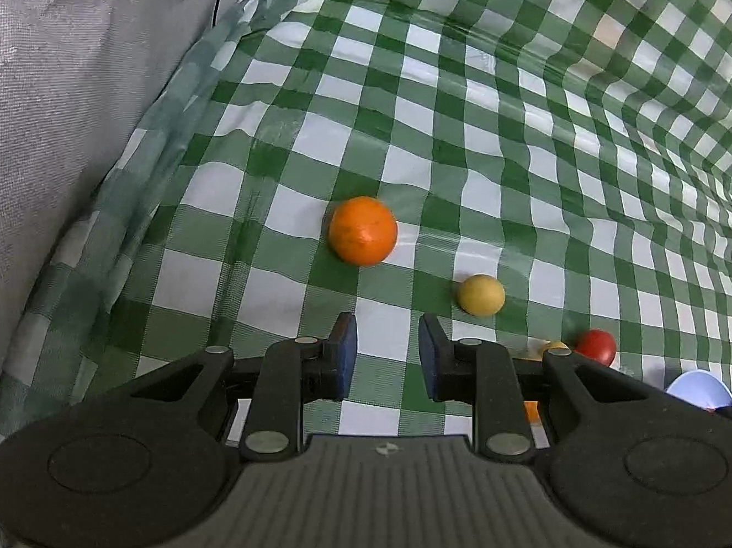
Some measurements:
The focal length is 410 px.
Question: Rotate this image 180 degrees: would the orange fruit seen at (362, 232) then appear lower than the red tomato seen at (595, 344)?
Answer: yes

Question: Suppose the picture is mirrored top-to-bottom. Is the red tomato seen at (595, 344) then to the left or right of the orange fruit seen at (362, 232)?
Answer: right

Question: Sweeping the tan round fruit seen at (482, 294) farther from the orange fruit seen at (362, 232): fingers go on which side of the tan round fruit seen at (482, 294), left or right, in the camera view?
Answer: left

